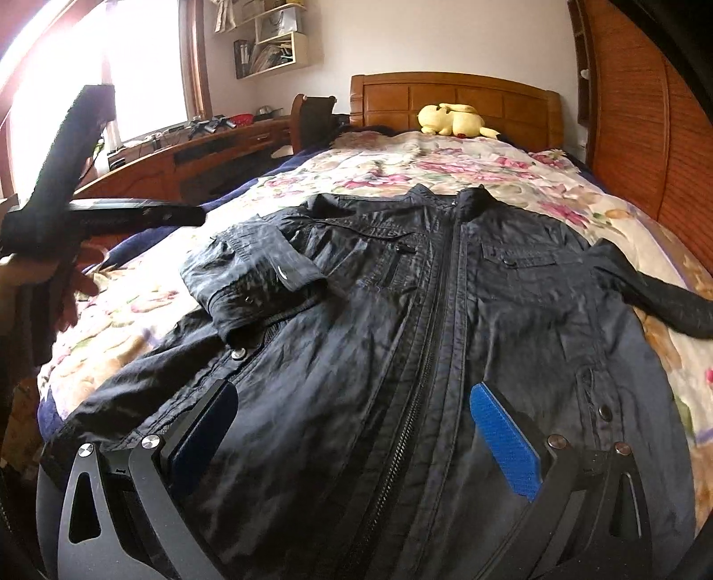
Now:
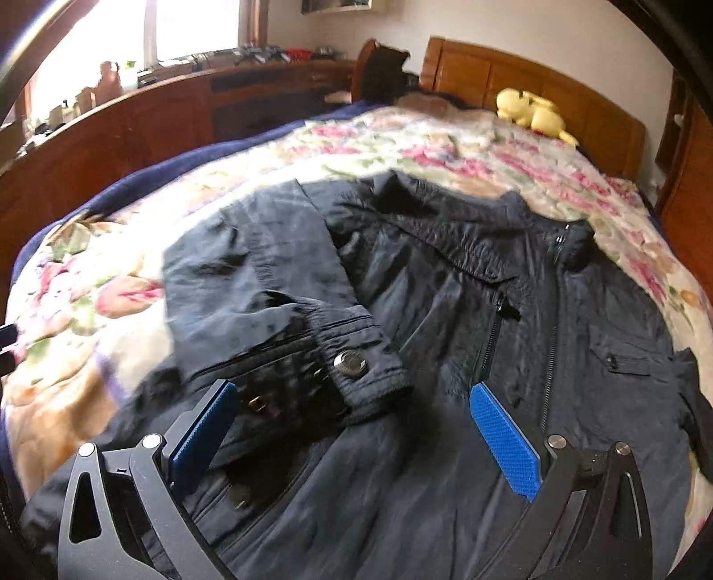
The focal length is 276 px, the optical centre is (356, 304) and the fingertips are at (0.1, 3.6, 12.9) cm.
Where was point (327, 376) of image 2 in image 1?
[281, 282]
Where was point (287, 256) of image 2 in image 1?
[257, 247]
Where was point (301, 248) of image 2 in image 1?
[265, 242]
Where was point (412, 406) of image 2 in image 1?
[334, 295]
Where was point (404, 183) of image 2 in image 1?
[329, 199]
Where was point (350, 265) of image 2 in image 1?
[296, 246]
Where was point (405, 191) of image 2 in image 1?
[331, 204]
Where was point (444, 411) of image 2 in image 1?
[358, 296]
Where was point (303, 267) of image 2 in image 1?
[267, 249]
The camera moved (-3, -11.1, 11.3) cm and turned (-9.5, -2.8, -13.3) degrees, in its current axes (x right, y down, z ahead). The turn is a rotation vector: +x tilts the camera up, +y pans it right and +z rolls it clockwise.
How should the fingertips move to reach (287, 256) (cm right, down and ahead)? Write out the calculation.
Match in image 1: (257, 247)
Lens distortion: too large to triangulate
Estimated depth ≈ 20.6 cm
Right of the camera ≈ -5.3 cm
Down from the camera ≈ -3.6 cm
Offset = (right, down, depth) - fingertips = (-5.3, -3.6, 20.6) - (0.1, 3.6, 12.9) = (-5.4, -7.2, 7.7) cm
If I closed now, would that point be between the fingertips? no
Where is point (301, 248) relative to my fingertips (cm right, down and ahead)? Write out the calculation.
Match in image 1: (265, 242)
Lens distortion: small
Corrected for the turn = (265, 242) rotated by (9.5, 2.8, 13.3) degrees = (298, 174)
Disparity in y = 174 - 248 = -74 px
Pixels from centre = 174 - 304 = -130 px
Depth = (focal length * move down - pixels from centre * move ahead) / disparity = (276 * (-11.1) - (-130) * 11.3) / (-74) = (-3063.6 - (-1469)) / (-74) = -1594.6 / (-74) = 21.5 cm
Right of the camera = (x - centre x) * depth / focal length = (301 - 356) * 21.5 / 276 = -4.3 cm
Down from the camera = (y - centre y) * depth / focal length = (248 - 304) * 21.5 / 276 = -4.4 cm
Offset = (right, down, depth) - fingertips = (-4.3, -4.4, 21.5) - (0.1, 3.6, 12.9) = (-4.4, -8.0, 8.6) cm
If I closed now, would that point be between the fingertips? no
